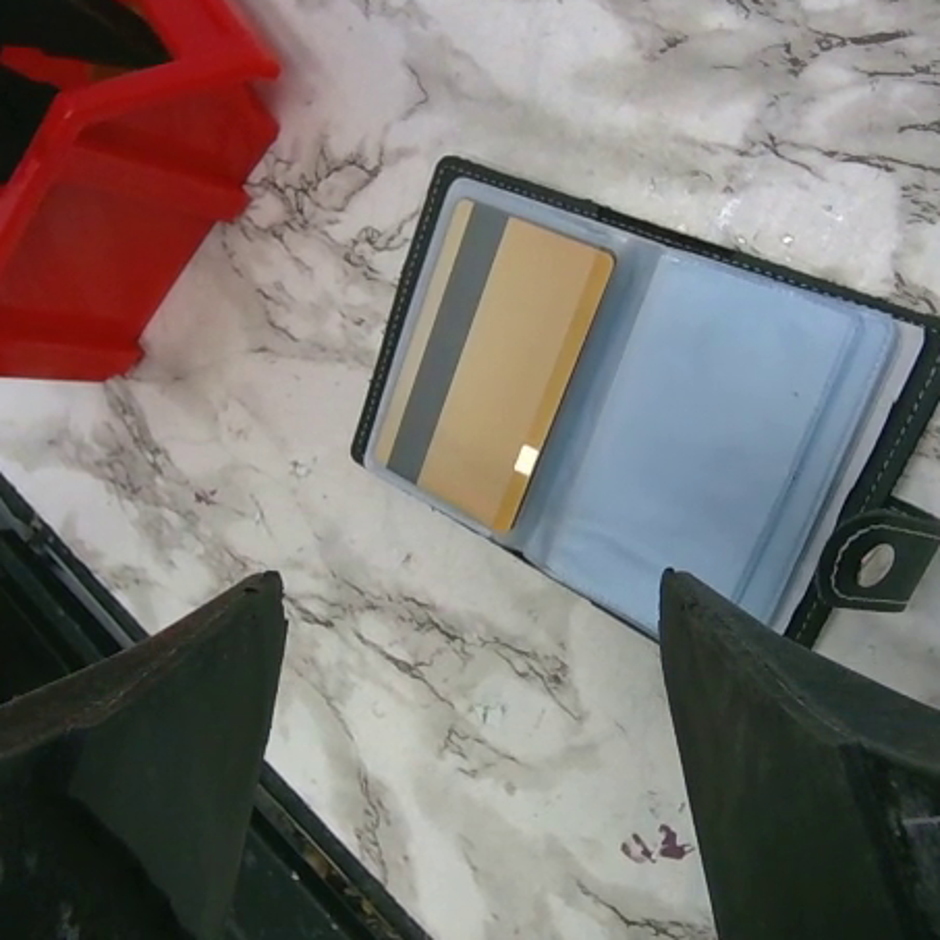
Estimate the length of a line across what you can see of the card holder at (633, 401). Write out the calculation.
Real size ≈ 10.1 cm
Edge pixels: (586, 596), (704, 244)
Size in pixels = √((704 − 586)² + (596 − 244)²) = 371 px
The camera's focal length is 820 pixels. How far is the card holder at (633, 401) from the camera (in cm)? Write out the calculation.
Distance from the camera = focal length × real size / size in pixels = 820 × 10.1 / 371 = 22.3 cm
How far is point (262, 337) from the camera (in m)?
0.311
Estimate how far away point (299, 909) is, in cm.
31.9
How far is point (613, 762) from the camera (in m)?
0.240
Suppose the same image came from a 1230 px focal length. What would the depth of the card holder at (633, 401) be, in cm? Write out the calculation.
Distance from the camera = focal length × real size / size in pixels = 1230 × 10.1 / 371 = 33.5 cm
